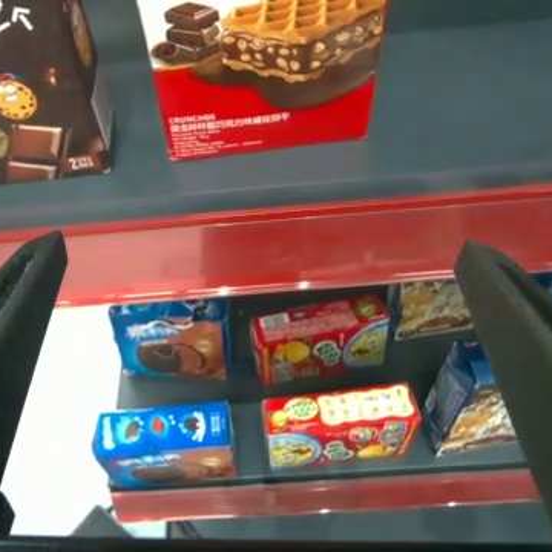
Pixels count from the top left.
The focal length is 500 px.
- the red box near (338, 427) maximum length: 152 mm
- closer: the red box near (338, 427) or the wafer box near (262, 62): the wafer box
